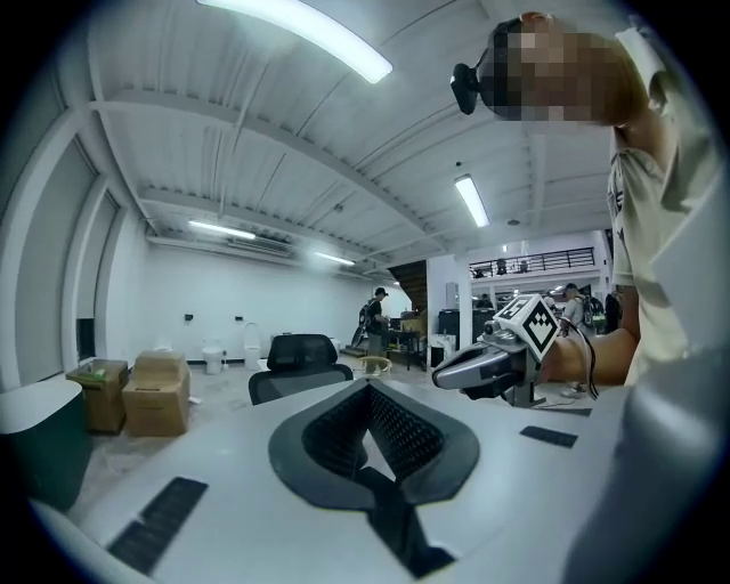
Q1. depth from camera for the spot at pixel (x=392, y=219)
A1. Approximately 294.3 centimeters.

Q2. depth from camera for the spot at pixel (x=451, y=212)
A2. Approximately 259.9 centimeters.

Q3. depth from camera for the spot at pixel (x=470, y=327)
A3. Approximately 319.5 centimeters.

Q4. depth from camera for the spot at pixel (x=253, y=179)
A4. Approximately 183.0 centimeters.

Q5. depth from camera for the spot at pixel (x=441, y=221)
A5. Approximately 292.3 centimeters.

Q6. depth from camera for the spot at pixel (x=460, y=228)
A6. Approximately 298.6 centimeters.

